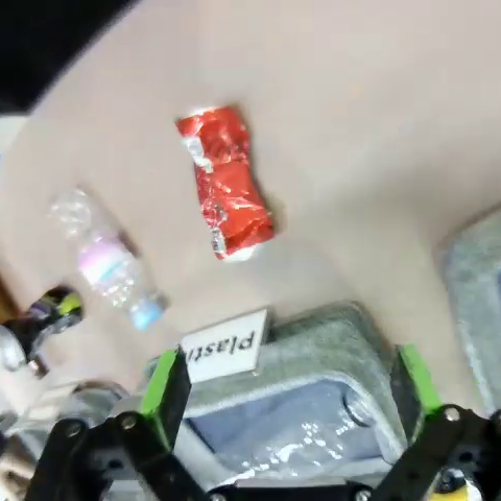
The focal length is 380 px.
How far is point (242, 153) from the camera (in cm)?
30.1
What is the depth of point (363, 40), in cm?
26.4
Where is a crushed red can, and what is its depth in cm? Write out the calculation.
Pixel: (214, 133)
Edges: (206, 109), (248, 254)
Size in pixels = sqrt((248 - 206)^2 + (254 - 109)^2) = 151 px
Real size ≈ 12.3 cm
Distance = focal length * real size / size in pixels = 380 * 12.3 / 151 = 31.0 cm
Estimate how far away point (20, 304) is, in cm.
49.4
